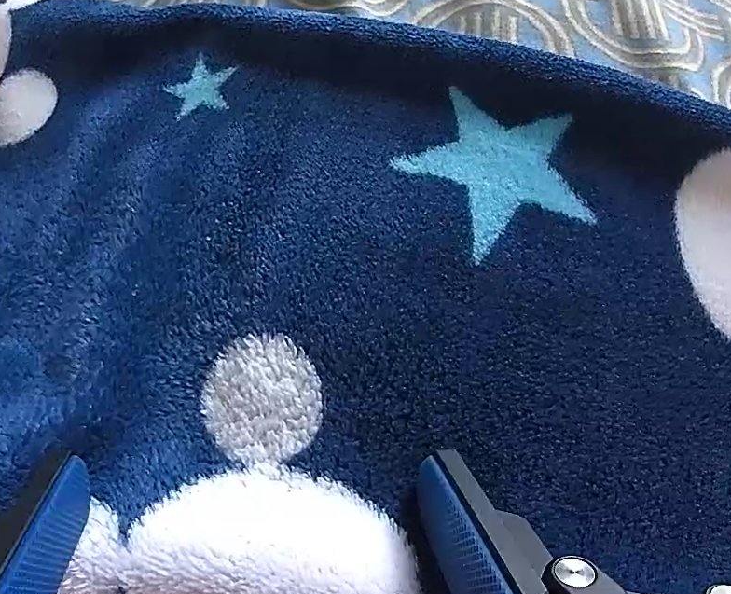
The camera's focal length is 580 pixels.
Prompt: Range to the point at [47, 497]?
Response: 8.7 centimetres

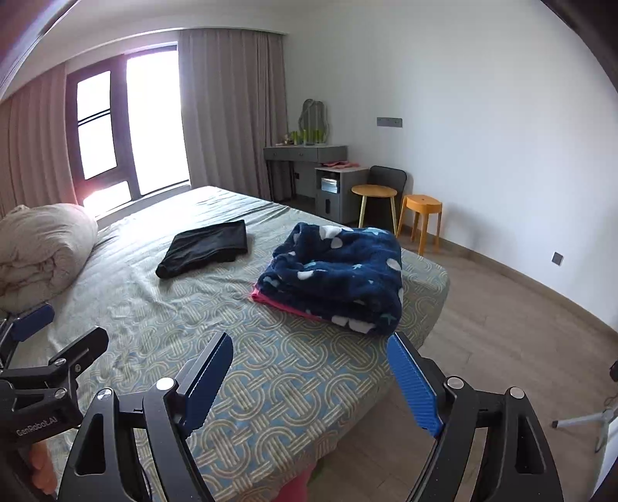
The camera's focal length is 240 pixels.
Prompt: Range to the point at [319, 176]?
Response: 202.7 centimetres

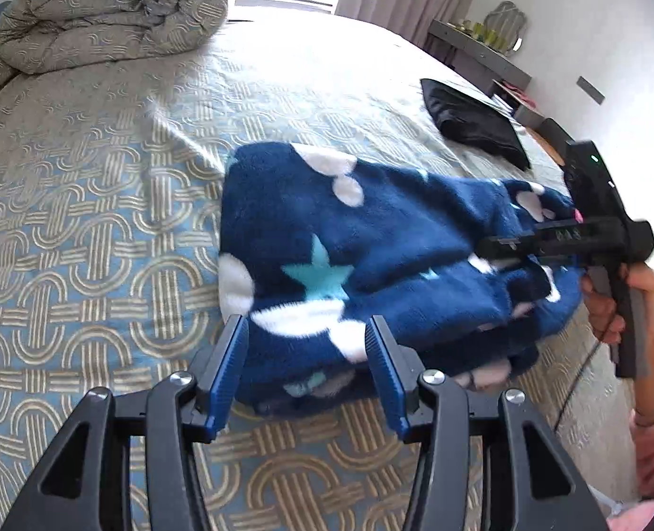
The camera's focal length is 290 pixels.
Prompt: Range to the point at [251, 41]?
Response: 54.7 centimetres

